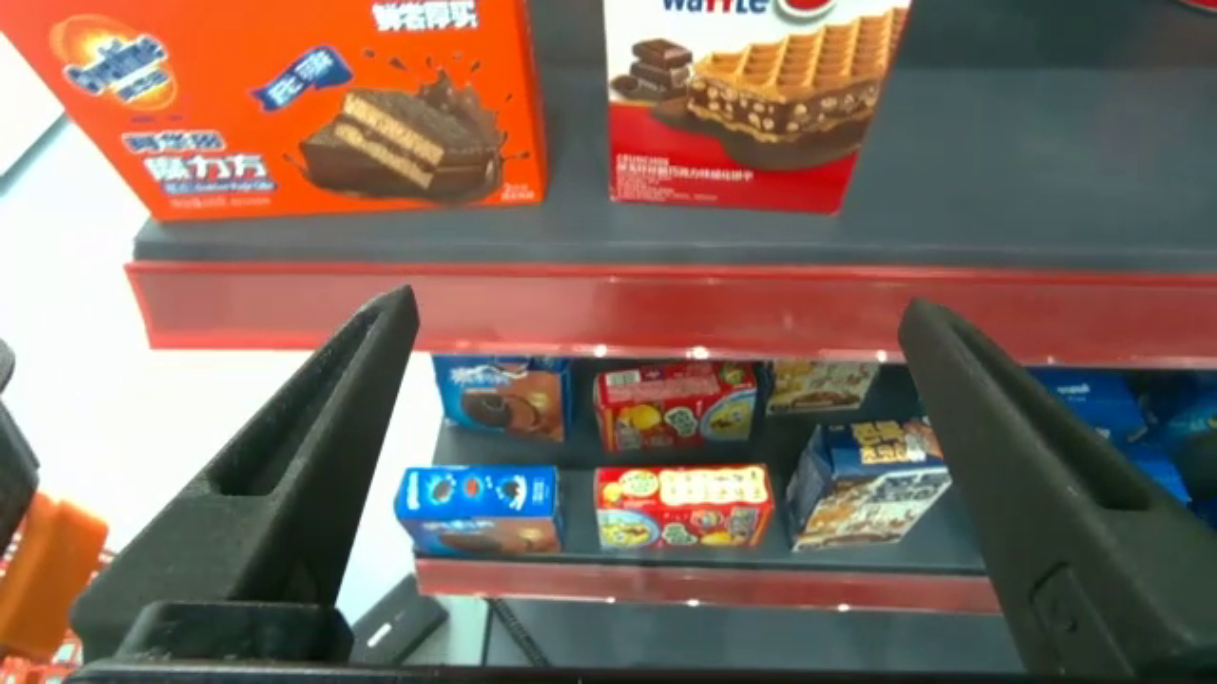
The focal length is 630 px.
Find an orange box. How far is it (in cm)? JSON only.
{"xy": [312, 105], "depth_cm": 22.4}
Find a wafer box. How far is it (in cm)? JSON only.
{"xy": [740, 105], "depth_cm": 22.3}
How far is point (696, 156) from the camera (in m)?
0.243
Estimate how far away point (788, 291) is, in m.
0.252
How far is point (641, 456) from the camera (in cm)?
62.3
